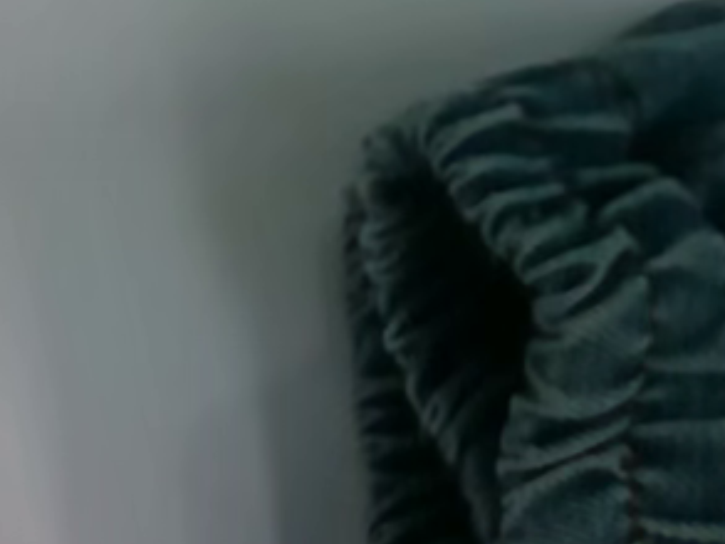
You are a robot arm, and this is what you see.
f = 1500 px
Tell me how far into the scene the spot at pixel column 90, row 149 sits, measured from the camera. Answer in a sentence.
It's about 212mm away.

Range to the spot at pixel column 45, row 379? Answer in a sentence.
It's roughly 199mm from the lens.

Could you tell me how far apart the spot at pixel column 387, row 38 and the spot at pixel column 164, row 82 really are? Tell me briefly.
approx 42mm

What is the depth value of the spot at pixel column 164, row 82? Answer in a sentence.
The depth is 221mm.

Let me know the depth of the spot at pixel column 209, row 100. Answer in a sentence.
Its depth is about 225mm.

How far into the scene is the spot at pixel column 387, row 38, counting from the camera? Answer in a sentence.
The camera is 245mm from the spot at pixel column 387, row 38.

